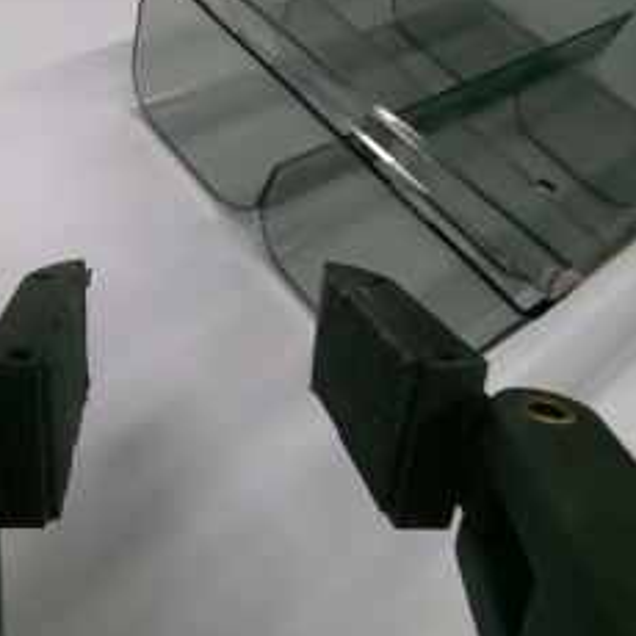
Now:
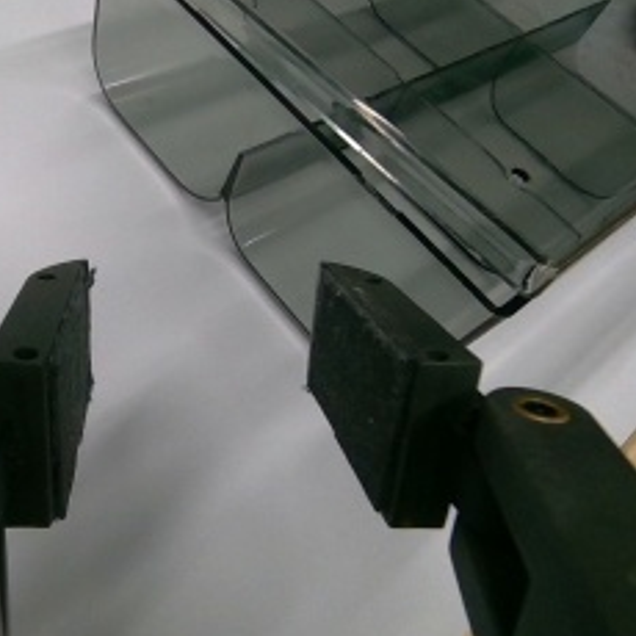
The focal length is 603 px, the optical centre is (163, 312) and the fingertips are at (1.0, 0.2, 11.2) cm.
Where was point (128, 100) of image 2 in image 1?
[166, 115]
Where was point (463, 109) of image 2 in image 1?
[488, 121]
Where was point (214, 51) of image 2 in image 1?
[248, 66]
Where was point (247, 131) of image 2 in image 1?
[282, 144]
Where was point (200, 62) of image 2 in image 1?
[235, 77]
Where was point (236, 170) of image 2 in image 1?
[271, 181]
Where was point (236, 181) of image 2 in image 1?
[271, 191]
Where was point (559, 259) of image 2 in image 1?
[584, 264]
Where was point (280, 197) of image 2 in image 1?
[314, 206]
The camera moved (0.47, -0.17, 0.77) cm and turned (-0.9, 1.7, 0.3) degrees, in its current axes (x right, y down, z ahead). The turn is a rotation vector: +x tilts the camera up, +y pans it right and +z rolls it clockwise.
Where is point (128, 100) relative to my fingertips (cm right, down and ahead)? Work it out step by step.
Match in image 1: (166, 115)
Lens distortion: small
Without the rotation = (166, 115) rotated by (0.9, -1.7, -0.3) degrees = (147, 104)
Shift in x = 147 - 128 = 19 px
Pixels from centre = 147 - 163 = -16 px
Depth = (focal length * move right - pixels from centre * move ahead) / shift = (603 * 0.47 - (-16) * 0.77) / 19 = (283.41 - (-12.32)) / 19 = 295.73 / 19 = 15.6 cm
Right of the camera = (x - centre x) * depth / focal length = (128 - 163) * 15.6 / 603 = -0.9 cm
Down from the camera = (y - centre y) * depth / focal length = (100 - 312) * 15.6 / 603 = -5.5 cm
From the fingertips = (right, down, depth) - fingertips = (-0.9, -5.5, 15.6) - (1.0, 0.2, 11.2) = (-1.9, -5.7, 4.4) cm
Between the fingers? no
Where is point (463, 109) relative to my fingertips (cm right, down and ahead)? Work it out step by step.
Match in image 1: (488, 121)
Lens distortion: small
Without the rotation = (488, 121) rotated by (0.9, -1.7, -0.3) degrees = (466, 112)
Shift in x = 466 - 463 = 3 px, too small to triangulate
Estimated depth: about 19.5 cm
Right of the camera: about 9.8 cm
Down from the camera: about -6.7 cm
From the fingertips = (right, down, depth) - fingertips = (9.8, -6.7, 19.5) - (1.0, 0.2, 11.2) = (8.8, -6.9, 8.3) cm
Between the fingers? no
